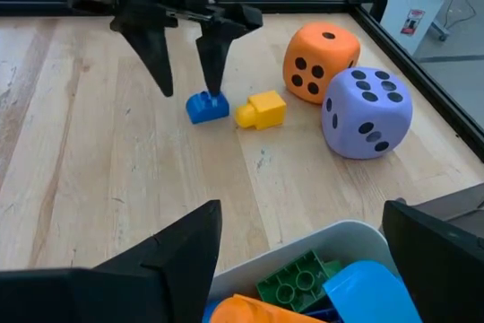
Along the horizontal axis of the image, is the small blue plastic block @ (x=206, y=107) left or right of the lavender dotted die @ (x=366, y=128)?
Left
Would you say the small blue plastic block @ (x=206, y=107) is narrower than 2 centimeters? Answer yes or no.
No
